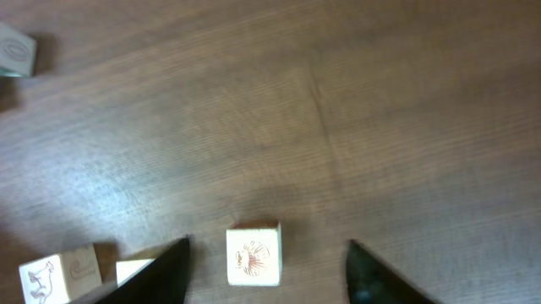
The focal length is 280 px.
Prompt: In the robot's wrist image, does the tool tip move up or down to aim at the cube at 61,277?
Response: down

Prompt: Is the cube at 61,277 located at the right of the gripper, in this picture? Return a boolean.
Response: False

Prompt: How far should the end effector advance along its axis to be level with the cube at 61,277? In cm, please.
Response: 4.5

